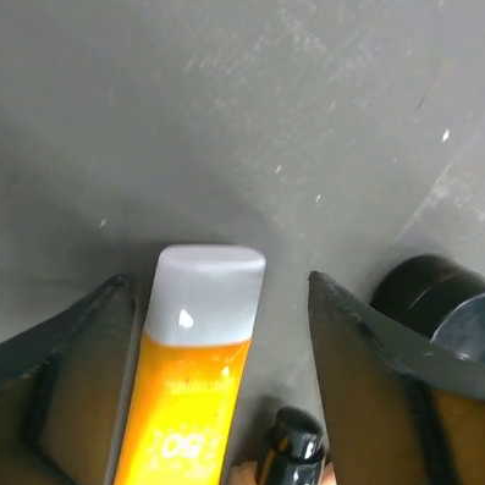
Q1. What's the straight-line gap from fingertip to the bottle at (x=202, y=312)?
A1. Around 1 centimeter to the bottle at (x=202, y=312).

